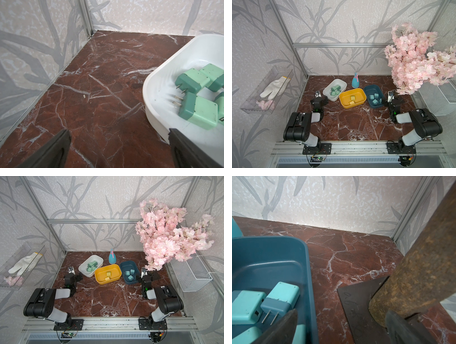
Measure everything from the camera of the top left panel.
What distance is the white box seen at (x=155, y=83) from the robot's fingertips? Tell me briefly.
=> It measures 12.1 cm.
